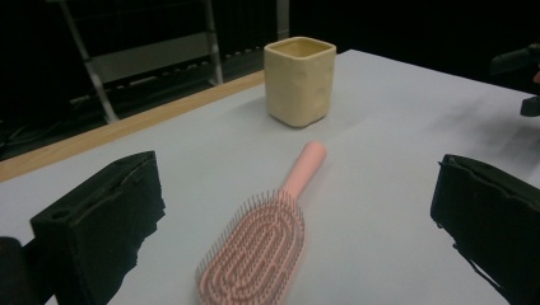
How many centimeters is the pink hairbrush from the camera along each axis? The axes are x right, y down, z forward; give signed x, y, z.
(-2.0, 9.7, 23.1)
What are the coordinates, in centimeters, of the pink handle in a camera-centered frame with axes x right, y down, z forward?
(5.0, 0.5, 32.8)
